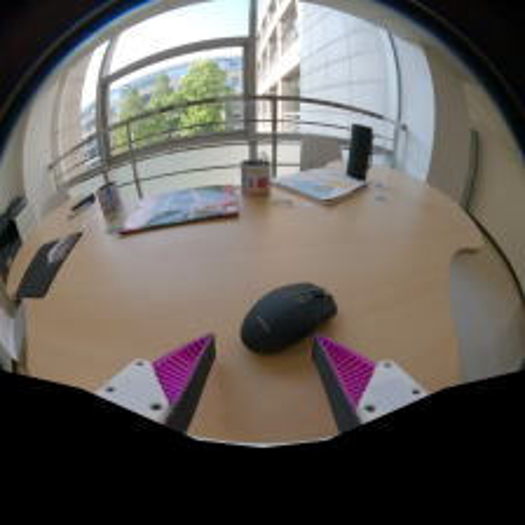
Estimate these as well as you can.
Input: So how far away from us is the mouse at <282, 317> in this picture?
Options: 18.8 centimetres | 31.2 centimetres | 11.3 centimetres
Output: 18.8 centimetres
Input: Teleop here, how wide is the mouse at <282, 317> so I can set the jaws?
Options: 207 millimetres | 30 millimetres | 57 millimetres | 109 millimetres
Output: 57 millimetres
